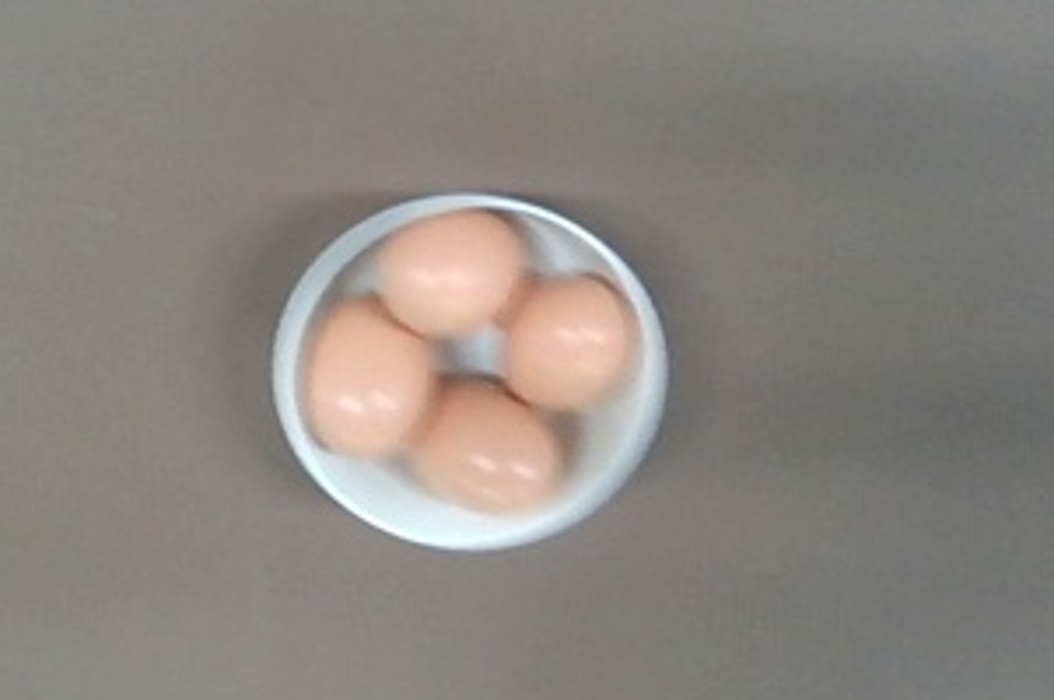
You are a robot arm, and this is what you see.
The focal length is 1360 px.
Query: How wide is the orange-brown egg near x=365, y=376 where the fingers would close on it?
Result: 40 mm.
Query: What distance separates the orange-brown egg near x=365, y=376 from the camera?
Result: 421 mm.
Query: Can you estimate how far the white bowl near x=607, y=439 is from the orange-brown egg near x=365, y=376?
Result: 84 mm.
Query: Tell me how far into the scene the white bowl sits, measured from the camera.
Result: 442 mm.
